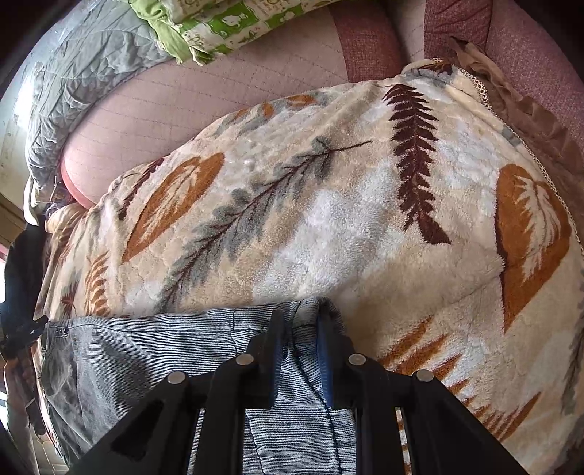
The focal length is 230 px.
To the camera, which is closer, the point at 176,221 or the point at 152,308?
the point at 152,308

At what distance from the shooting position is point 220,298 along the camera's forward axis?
15.8 cm

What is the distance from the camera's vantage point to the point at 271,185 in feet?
0.597

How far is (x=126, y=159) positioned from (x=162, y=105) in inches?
5.59

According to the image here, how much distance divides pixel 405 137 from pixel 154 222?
28.0 centimetres

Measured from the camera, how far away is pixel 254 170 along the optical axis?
0.660 ft

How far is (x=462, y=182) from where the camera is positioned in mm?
137

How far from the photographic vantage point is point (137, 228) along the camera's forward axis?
234 millimetres

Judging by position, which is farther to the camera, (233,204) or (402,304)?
(233,204)

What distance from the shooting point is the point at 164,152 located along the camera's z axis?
319 mm

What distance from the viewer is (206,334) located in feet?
0.461

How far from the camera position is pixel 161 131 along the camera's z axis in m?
0.285

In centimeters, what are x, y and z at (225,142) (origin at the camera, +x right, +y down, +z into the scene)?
(-8.9, -14.5, 24.5)

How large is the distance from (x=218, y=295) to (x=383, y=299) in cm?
11.5

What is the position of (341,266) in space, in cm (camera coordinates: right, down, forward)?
(2.9, 0.5, 13.9)

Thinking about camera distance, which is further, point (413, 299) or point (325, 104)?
point (325, 104)

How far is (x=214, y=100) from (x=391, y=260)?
1.065 feet
